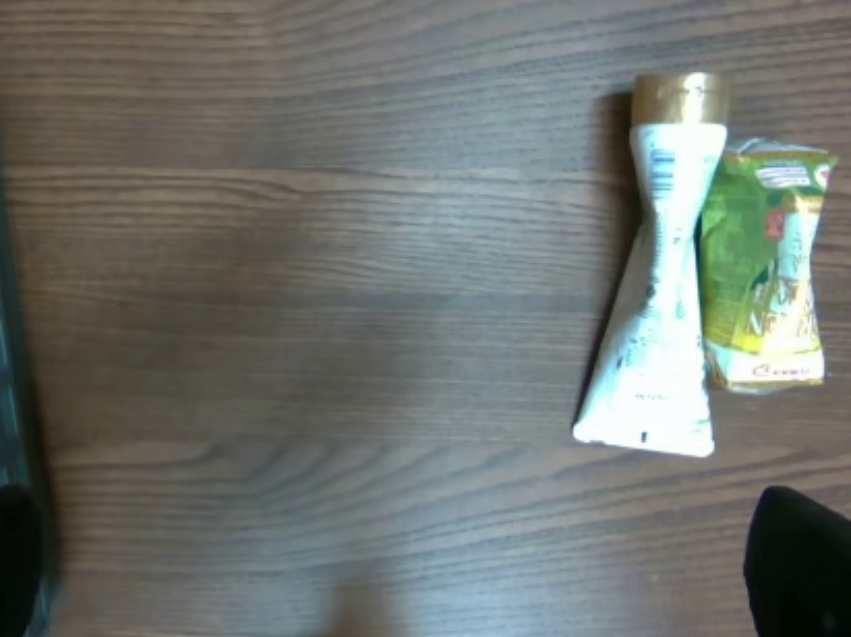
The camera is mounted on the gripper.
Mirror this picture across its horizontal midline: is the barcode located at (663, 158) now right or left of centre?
right
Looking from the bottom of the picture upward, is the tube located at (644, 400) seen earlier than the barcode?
yes
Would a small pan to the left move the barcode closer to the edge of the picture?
yes
